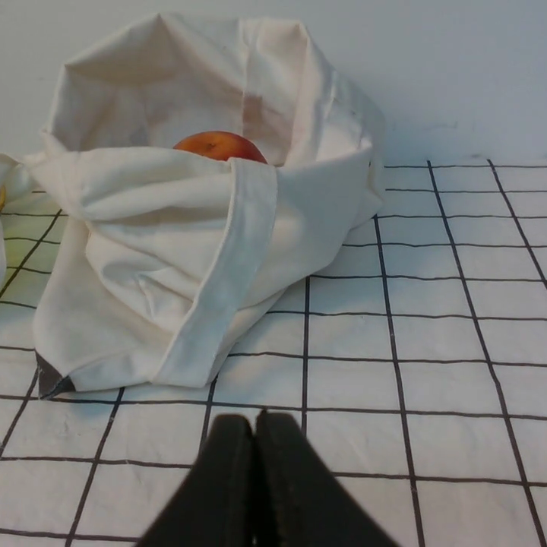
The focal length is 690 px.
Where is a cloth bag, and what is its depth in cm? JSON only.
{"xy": [178, 250], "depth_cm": 37.4}
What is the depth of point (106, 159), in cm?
37.6
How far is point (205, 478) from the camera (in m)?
0.087
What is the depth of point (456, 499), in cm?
31.3
